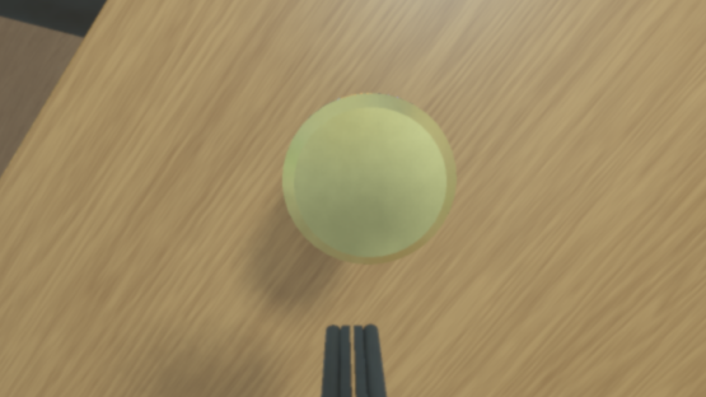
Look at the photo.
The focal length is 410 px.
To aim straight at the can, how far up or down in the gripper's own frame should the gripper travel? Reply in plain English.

Looks like 3.8 cm up.

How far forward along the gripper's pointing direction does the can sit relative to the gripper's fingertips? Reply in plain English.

About 2.8 cm, forward only.

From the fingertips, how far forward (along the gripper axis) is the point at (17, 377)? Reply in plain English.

Around 14.9 cm to go.

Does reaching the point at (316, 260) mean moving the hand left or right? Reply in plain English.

Left for the point at (316, 260).

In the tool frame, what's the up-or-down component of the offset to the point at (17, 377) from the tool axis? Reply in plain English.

I'd say 13.7 cm down.

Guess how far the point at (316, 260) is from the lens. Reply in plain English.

Depth: 26.6 cm.

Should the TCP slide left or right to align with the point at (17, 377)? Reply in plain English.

That's left.

